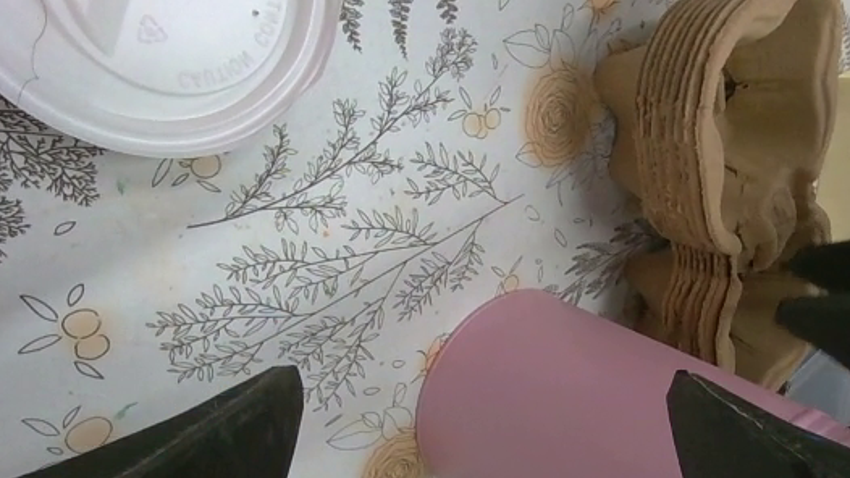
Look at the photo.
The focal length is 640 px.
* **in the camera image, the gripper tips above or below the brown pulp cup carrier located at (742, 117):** below
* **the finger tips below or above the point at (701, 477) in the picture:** above
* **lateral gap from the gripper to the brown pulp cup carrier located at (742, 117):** 120 mm to the right
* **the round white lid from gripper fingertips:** 122 mm
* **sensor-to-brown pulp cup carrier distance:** 300 mm
